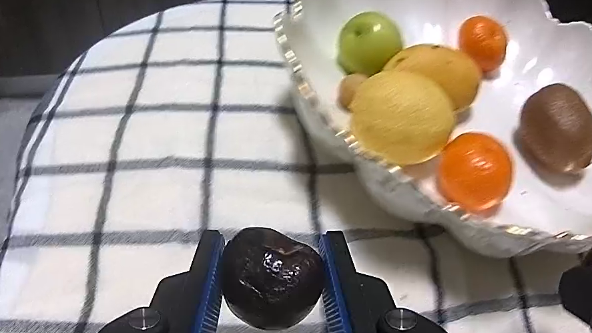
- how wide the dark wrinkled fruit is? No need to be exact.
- 1 inch
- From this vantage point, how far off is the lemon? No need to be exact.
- 8 inches
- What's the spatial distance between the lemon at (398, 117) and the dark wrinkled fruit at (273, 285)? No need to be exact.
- 5 inches
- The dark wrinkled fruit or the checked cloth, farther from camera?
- The checked cloth
